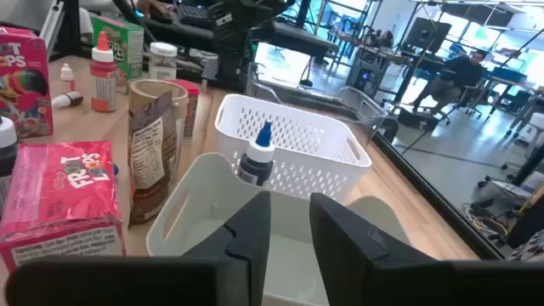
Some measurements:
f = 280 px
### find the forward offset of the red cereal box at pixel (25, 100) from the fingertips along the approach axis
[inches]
Along the gripper's pointing direction, the red cereal box at pixel (25, 100) lies ahead of the fingertips by 8.9in.

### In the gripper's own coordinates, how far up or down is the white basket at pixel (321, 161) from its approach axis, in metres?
The up/down move of the end effector in its own frame that lines it up with the white basket at pixel (321, 161) is 0.061m down.

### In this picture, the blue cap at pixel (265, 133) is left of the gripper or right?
In this image, the blue cap at pixel (265, 133) sits on the gripper's left.

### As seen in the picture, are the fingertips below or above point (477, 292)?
The fingertips appear above point (477, 292) in the picture.

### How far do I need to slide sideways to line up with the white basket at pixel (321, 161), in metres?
The left/right gap between the gripper fingers and the white basket at pixel (321, 161) measures 0.048m right.

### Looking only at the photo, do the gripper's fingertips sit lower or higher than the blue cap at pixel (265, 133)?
In the photo, the gripper's fingertips appear lower than the blue cap at pixel (265, 133).

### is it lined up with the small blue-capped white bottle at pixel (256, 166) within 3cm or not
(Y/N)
N.

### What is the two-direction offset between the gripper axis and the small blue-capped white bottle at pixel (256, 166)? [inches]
To line the gripper up with the small blue-capped white bottle at pixel (256, 166) in its own frame, it should move 1.0in left and 2.1in down.

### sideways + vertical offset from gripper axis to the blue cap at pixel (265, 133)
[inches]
Aligning the claw with the blue cap at pixel (265, 133) in the gripper's frame takes 0.6in left and 0.8in down.

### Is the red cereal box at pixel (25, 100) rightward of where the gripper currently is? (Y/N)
N.

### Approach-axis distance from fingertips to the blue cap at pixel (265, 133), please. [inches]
Along the tool axis, the blue cap at pixel (265, 133) sits beyond the tool tip by 6.6in.

